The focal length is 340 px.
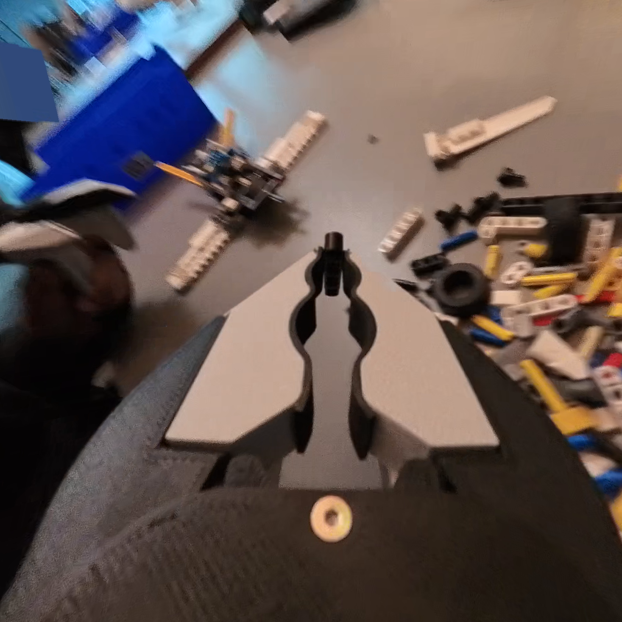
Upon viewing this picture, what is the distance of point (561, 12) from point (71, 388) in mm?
549

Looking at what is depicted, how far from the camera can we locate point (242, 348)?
0.09 metres

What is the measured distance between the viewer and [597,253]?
0.15 m

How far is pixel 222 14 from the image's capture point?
0.74 metres

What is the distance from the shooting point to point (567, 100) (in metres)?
0.21

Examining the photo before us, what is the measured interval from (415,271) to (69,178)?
1.651 feet

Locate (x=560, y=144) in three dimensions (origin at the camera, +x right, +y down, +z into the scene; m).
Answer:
(0.159, -0.107, 0.197)

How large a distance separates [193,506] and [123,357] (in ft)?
1.13

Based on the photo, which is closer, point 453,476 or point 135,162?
point 453,476

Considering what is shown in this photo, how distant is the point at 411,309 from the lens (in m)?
0.10

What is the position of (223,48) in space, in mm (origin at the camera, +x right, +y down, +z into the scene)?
(-184, -561, 691)

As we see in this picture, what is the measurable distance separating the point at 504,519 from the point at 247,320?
0.07 m

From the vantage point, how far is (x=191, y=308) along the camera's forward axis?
0.33m

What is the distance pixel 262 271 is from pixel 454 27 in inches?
12.34

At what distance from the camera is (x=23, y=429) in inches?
11.86

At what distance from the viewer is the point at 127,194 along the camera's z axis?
23.6 cm

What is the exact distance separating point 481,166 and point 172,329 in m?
0.29

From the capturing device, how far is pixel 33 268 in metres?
0.28

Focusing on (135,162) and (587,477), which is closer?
(587,477)

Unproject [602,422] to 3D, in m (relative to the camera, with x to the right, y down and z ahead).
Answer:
(0.116, 0.043, 0.132)
